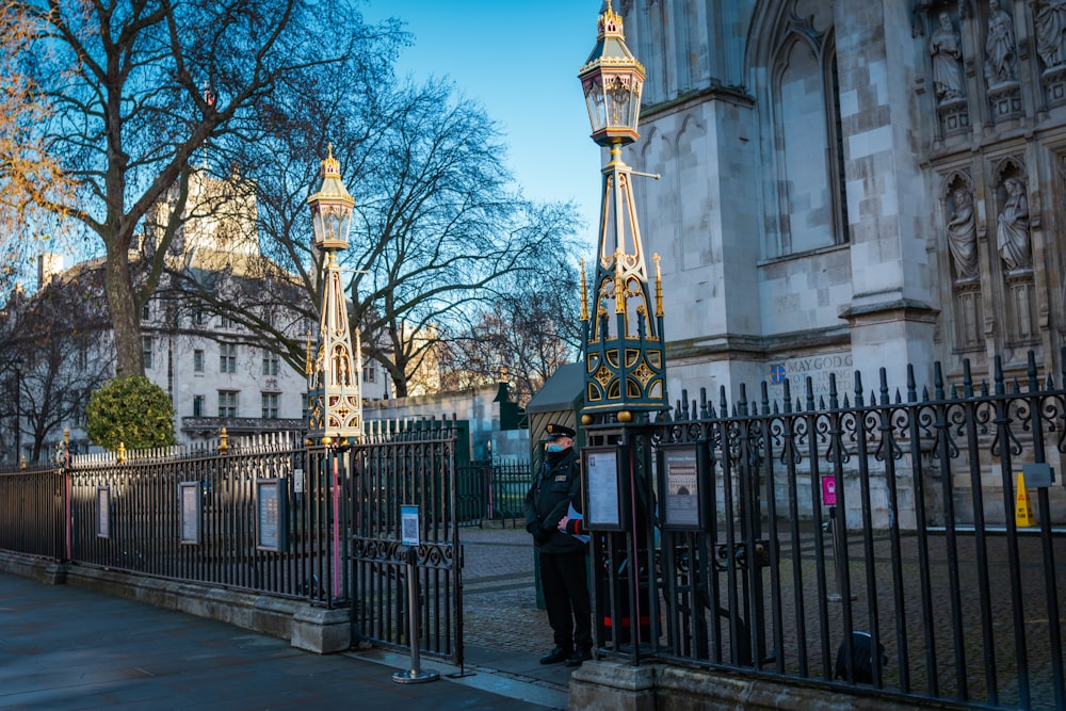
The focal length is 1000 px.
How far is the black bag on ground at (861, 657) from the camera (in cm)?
566.8
